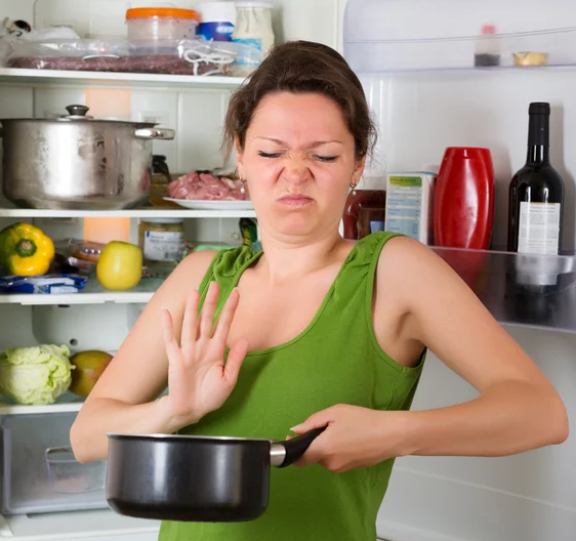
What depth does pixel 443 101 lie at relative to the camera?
185cm

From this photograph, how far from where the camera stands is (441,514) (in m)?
1.98

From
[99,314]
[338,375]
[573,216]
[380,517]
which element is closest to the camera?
[338,375]

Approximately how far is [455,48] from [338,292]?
36.0 inches

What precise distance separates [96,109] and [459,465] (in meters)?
1.25

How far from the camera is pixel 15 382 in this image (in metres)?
2.13

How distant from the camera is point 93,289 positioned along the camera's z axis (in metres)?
2.23

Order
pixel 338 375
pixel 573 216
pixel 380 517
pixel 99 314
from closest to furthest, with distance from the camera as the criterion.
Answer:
1. pixel 338 375
2. pixel 573 216
3. pixel 380 517
4. pixel 99 314

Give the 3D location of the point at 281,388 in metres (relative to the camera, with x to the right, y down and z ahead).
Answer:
(-0.01, 0.12, 0.95)

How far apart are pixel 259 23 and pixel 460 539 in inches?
48.7

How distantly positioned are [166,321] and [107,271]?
1.33m

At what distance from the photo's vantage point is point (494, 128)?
178 centimetres

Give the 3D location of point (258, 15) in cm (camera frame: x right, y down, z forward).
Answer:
(-7, -60, 227)

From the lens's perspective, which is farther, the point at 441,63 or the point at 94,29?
the point at 94,29

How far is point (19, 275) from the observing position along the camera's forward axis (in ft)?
7.05

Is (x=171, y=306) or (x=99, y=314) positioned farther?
(x=99, y=314)

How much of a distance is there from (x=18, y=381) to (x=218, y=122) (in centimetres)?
86

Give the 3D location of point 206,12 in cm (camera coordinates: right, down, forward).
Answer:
(-19, -61, 230)

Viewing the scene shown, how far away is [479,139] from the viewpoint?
181 centimetres

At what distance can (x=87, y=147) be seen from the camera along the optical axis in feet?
6.84

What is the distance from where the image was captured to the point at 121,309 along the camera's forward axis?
251 centimetres

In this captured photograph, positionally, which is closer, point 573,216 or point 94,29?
point 573,216

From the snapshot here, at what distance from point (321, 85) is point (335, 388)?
1.05 feet
